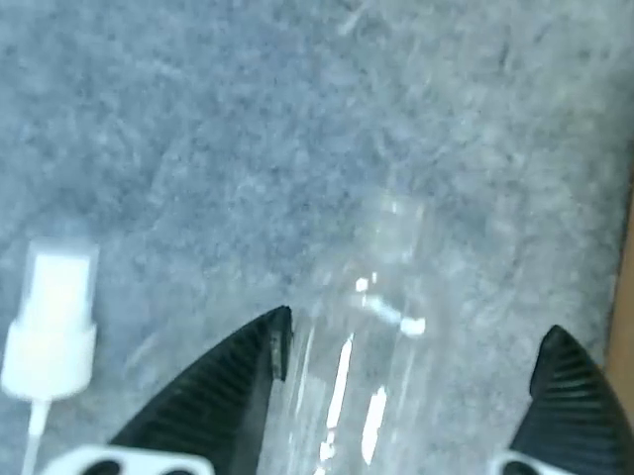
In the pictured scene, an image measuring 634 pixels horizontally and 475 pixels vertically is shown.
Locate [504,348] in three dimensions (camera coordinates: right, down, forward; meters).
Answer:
(0.057, 0.036, 0.146)

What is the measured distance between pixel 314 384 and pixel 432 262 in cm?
5.5

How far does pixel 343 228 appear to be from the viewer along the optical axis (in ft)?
0.449

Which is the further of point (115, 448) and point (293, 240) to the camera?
point (293, 240)

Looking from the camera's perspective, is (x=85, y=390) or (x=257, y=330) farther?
(x=85, y=390)

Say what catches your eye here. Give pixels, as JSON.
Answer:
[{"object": "clear bottle", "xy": [376, 328]}]

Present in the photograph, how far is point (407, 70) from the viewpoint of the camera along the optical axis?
0.129 meters

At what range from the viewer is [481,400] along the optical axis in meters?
0.149

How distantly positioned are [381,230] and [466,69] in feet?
0.171

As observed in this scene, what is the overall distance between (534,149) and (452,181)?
26 millimetres

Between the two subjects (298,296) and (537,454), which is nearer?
(537,454)

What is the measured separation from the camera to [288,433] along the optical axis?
0.493 ft

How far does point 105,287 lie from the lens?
13.9 cm

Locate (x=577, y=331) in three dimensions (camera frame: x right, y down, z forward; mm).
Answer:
(80, 30, 145)

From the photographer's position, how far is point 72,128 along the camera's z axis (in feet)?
0.424

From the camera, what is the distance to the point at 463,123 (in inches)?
5.18

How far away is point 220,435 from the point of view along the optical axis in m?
0.083
